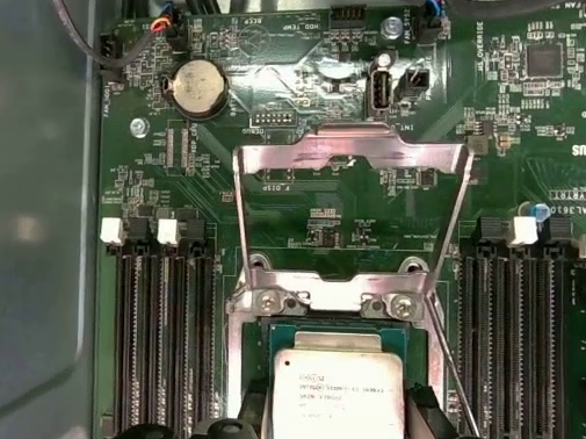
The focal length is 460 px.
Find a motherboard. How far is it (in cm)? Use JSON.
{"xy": [512, 93], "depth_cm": 15.9}
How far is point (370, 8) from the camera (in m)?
0.166
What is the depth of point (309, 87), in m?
0.168
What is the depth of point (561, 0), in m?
0.152
